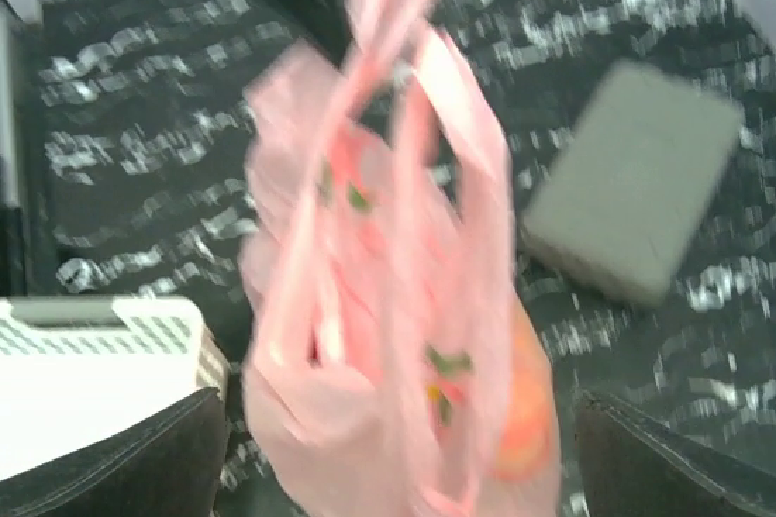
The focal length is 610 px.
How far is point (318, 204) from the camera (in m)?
0.31
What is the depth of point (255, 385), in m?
0.32
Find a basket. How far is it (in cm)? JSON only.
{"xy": [17, 366], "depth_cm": 48.9}
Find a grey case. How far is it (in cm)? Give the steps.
Position in the image: (614, 214)
Edge pixels: (565, 151), (703, 215)
Size in pixels = √((703 - 565)² + (215 - 151)²) = 152 px
True size ≈ 11.8 cm
Distance = focal length × true size / size in pixels = 610 × 11.8 / 152 = 47.4 cm
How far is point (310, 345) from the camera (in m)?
0.33
